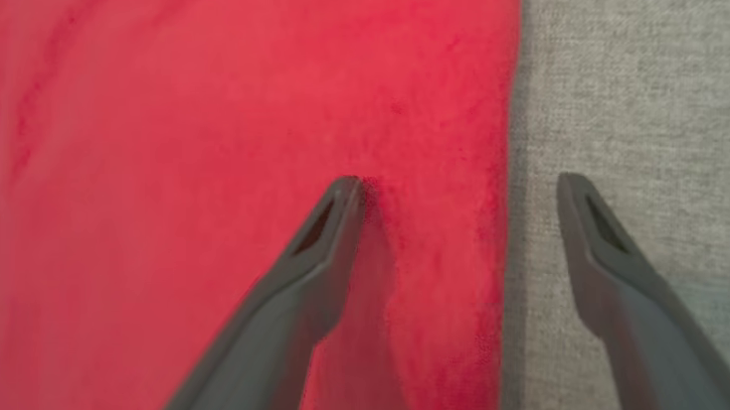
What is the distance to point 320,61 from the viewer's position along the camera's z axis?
128mm

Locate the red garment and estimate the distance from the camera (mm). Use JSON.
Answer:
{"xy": [201, 143], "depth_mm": 141}

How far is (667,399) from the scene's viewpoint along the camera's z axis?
2.37 inches

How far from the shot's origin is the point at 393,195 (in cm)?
11.6

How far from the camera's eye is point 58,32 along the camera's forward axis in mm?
163

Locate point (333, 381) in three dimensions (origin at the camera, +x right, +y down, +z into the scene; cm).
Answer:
(-0.7, 4.0, 11.9)

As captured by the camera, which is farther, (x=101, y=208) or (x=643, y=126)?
(x=101, y=208)

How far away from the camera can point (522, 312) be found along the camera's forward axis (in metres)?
0.106

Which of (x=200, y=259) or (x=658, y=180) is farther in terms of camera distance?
(x=200, y=259)

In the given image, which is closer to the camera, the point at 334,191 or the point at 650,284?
the point at 650,284

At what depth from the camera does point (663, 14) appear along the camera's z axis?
0.094m

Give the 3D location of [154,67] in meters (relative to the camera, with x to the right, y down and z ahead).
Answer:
(-0.061, -0.041, 0.149)

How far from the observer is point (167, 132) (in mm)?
145

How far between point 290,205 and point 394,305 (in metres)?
0.037

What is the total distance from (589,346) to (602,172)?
0.119 ft

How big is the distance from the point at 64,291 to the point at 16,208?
0.035 meters

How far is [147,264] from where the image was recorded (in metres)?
0.145

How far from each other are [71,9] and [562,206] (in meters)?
0.161
